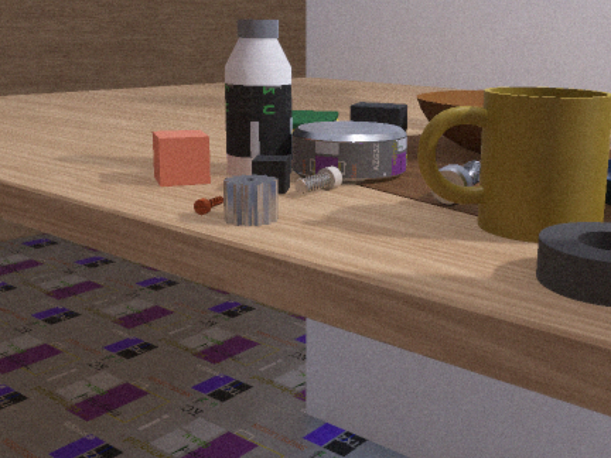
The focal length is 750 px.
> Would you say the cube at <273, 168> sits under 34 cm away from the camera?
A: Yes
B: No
B
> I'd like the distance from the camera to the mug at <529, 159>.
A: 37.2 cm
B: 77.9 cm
A
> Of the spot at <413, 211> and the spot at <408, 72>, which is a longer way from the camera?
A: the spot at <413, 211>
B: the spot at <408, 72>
B
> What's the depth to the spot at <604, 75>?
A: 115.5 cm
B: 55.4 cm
A
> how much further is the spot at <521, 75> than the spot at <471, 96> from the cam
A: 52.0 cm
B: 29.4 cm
A
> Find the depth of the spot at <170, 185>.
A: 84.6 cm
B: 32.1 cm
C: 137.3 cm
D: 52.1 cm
D
